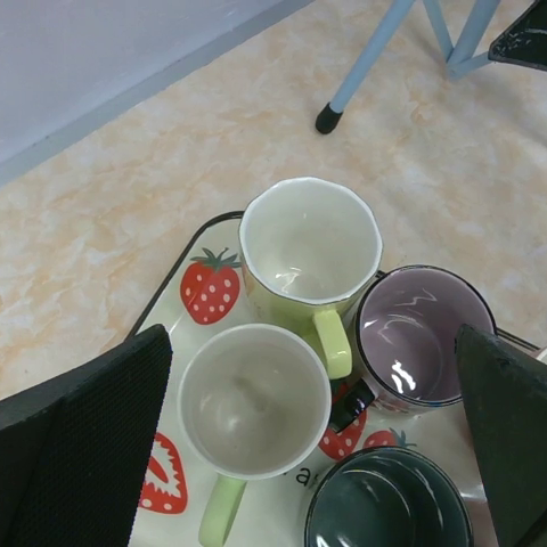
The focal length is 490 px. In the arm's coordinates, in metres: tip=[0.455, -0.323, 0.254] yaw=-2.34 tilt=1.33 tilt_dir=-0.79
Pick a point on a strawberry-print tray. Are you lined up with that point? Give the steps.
Strawberry-print tray: pixel (269, 524)
Spot straight below the gripper: (290, 426)
Offset right in the image: about -0.011 m
Offset up in the image: about -0.055 m
Image right, in the arm's axes = (cos(yaw), sin(yaw)) = (cos(-2.34), sin(-2.34)) = (-0.696, -0.718)
Image up, in the arm's axes = (-sin(yaw), cos(yaw)) = (0.718, -0.696)
Move = offset right * image right + offset up * image up = -0.011 * (-0.696, -0.718) + (-0.055) * (0.718, -0.696) = (-0.032, 0.046) m
New position = tip + move = (0.455, -0.323) + (-0.032, 0.046) = (0.423, -0.277) m
Distance to move = sqrt((-0.032)^2 + 0.046^2) = 0.056 m
Lined up (within 0.02 m)? 0.056 >= 0.02, so no
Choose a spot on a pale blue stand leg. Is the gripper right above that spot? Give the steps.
Pale blue stand leg: pixel (326, 122)
Spot straight below the gripper: (290, 426)
Offset right in the image: about 0.030 m
Offset up in the image: about 0.275 m
Image right, in the arm's axes = (cos(yaw), sin(yaw)) = (cos(-2.34), sin(-2.34)) = (-0.696, -0.718)
Image up, in the arm's axes = (-sin(yaw), cos(yaw)) = (0.718, -0.696)
Move = offset right * image right + offset up * image up = 0.030 * (-0.696, -0.718) + 0.275 * (0.718, -0.696) = (0.177, -0.213) m
New position = tip + move = (0.455, -0.323) + (0.177, -0.213) = (0.632, -0.536) m
Distance to move = sqrt(0.177^2 + (-0.213)^2) = 0.277 m
Lined up (within 0.02 m)? 0.277 >= 0.02, so no
